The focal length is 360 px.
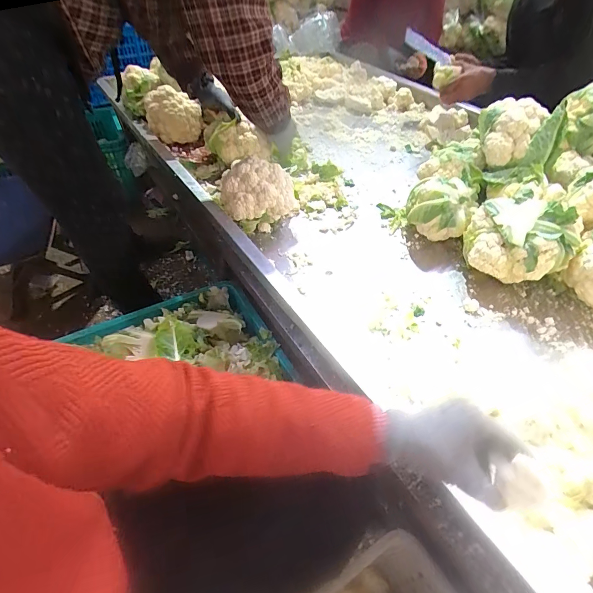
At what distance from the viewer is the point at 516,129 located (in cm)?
76.6

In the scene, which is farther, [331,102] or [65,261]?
[331,102]

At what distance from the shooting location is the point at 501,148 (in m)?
0.782

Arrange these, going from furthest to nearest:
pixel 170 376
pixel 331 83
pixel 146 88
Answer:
pixel 331 83
pixel 146 88
pixel 170 376

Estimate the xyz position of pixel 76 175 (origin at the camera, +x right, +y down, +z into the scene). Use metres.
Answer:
(-0.425, -0.234, 0.694)

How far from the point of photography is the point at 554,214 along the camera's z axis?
64.9 cm

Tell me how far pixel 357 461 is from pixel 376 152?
3.245 ft

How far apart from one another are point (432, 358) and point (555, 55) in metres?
1.105

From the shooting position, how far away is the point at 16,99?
23.18 inches

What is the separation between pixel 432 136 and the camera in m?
1.161

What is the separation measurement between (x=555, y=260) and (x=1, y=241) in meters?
1.525

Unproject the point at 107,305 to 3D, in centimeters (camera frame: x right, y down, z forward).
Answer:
(-60.4, 2.9, 114.7)

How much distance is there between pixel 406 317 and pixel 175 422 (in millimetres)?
476

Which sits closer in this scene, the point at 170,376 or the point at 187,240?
the point at 170,376

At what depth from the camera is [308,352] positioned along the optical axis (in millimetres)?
593

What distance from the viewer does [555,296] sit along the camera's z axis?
0.719 meters

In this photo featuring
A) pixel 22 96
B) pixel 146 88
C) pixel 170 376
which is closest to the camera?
pixel 170 376

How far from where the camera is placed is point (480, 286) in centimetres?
74.3

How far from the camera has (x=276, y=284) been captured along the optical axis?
2.078 feet

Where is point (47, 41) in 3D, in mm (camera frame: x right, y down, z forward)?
(-397, -408, 575)

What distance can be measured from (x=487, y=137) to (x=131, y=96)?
994 mm

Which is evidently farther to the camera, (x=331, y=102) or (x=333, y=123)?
(x=331, y=102)

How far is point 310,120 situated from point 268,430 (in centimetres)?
118.4
